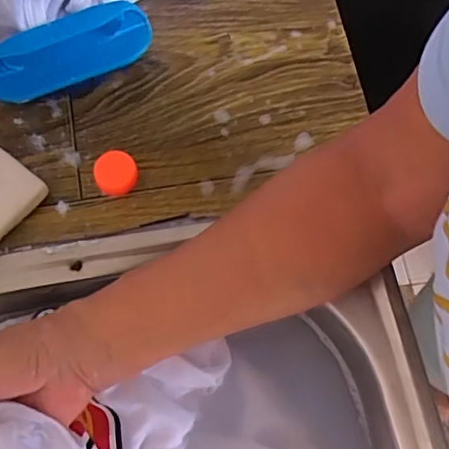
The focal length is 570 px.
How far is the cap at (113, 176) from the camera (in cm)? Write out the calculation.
Edge pixels: (115, 149), (115, 197)
Real span ≈ 3.4 cm
Apparent span = 197 − 149 = 48 px
Distance = focal length × real span / apparent span = 570 × 3.4 / 48 = 40.4 cm
